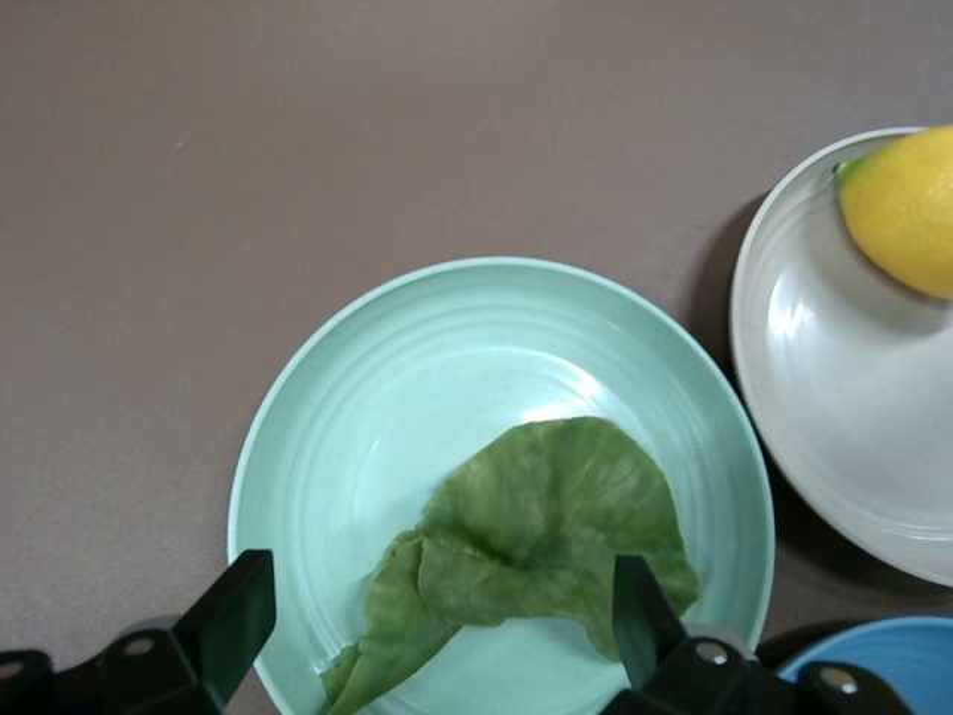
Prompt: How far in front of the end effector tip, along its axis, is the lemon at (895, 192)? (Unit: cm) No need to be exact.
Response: 8 centimetres.

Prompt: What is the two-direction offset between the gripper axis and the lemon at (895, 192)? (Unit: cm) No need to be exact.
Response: Right: 18 centimetres / up: 13 centimetres.

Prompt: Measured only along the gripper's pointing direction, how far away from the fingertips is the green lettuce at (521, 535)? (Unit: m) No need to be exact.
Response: 0.05 metres.

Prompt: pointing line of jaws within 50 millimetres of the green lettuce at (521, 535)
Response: Yes.

